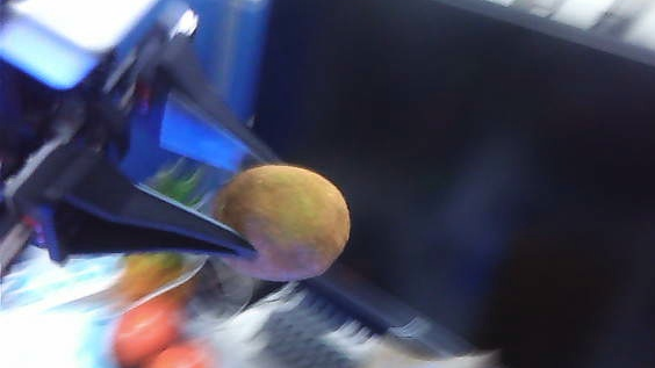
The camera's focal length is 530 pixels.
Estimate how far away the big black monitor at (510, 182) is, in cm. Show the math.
Physical span ~ 32.5 cm
Opposite edges: (464, 338), (555, 36)
Span in pixels = sqrt((555 - 464)**2 + (338 - 36)**2) = 315 px
Distance from the camera = focal length * physical span / span in pixels = 530 * 32.5 / 315 = 54.7 cm
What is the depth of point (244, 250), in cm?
23.9
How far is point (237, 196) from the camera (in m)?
0.238
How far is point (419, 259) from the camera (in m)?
0.597
